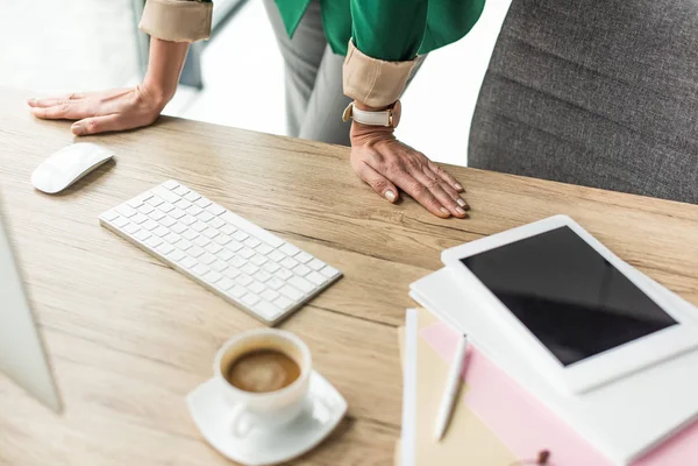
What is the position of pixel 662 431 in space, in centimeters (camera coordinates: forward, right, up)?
(67, 31, -19)

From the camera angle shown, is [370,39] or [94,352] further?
[370,39]

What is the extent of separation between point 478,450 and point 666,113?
3.09 feet

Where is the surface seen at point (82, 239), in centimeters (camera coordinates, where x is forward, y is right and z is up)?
(91, -35, -1)

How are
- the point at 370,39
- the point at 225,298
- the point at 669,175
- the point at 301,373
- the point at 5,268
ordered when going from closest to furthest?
the point at 5,268, the point at 301,373, the point at 225,298, the point at 370,39, the point at 669,175

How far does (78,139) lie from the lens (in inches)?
43.8

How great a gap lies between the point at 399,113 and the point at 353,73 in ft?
0.42

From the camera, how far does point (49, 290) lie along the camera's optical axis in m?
0.82

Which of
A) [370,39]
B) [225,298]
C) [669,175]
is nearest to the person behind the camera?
[225,298]

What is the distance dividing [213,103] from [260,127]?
263 millimetres

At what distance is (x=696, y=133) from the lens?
1.31m

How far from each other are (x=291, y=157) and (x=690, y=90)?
0.77 meters

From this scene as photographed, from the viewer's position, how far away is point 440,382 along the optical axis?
0.73 metres

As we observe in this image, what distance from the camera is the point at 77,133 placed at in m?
1.11

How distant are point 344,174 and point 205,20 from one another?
392 millimetres

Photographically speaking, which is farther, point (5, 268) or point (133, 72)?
point (133, 72)

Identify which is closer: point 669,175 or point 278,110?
point 669,175

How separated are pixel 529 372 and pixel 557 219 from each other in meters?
0.29

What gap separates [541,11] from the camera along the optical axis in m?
1.40

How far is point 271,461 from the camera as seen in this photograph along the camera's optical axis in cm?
64

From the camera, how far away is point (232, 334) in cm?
78

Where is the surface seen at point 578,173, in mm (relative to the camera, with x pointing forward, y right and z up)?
(1506, 505, 132)

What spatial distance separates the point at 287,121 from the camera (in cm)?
185
